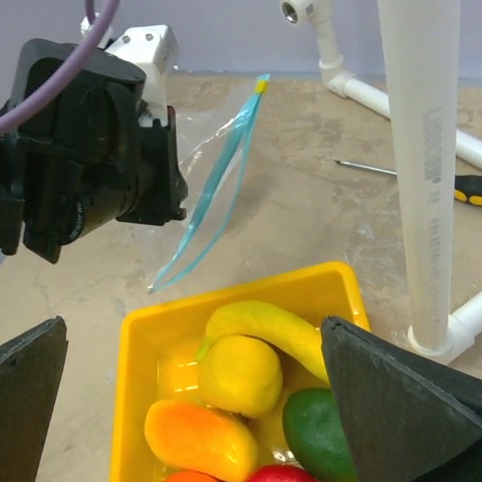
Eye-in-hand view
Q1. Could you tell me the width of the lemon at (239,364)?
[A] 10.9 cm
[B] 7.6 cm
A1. [B]

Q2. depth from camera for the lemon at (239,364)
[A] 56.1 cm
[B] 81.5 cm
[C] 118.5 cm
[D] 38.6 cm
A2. [D]

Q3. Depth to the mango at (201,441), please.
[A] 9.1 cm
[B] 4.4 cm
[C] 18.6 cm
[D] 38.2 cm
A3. [D]

